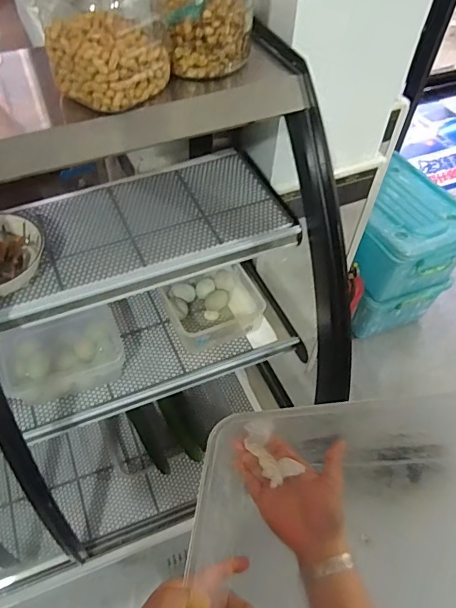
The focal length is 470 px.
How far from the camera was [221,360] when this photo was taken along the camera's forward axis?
1023 millimetres

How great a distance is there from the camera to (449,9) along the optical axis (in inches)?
69.18

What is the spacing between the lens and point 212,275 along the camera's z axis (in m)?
1.117

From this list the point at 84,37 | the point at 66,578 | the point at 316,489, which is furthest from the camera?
the point at 66,578

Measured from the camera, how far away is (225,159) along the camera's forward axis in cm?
102.7

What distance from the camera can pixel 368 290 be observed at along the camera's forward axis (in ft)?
5.666

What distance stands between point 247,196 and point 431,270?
0.988m

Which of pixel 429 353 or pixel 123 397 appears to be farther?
pixel 429 353

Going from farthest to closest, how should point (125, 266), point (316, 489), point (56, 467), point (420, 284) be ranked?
point (420, 284) → point (56, 467) → point (125, 266) → point (316, 489)

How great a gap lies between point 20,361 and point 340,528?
695 millimetres

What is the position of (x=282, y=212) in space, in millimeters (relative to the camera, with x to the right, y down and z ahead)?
(104, -176, 931)

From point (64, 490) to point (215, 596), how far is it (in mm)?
760

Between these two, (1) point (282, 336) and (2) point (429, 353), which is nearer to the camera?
(1) point (282, 336)

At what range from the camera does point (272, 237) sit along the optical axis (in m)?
0.872

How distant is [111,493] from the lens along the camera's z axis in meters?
1.073

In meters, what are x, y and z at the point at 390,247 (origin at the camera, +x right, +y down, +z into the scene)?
(0.538, -0.184, 1.611)

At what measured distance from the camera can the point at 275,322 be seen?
1.076 meters

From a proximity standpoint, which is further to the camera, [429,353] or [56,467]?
[429,353]

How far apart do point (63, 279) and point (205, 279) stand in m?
0.385

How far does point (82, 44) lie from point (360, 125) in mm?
626

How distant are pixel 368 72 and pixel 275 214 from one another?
0.328m

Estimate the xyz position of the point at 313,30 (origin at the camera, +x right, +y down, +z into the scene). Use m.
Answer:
(0.144, -0.465, 0.847)

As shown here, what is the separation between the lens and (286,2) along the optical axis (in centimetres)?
80.4
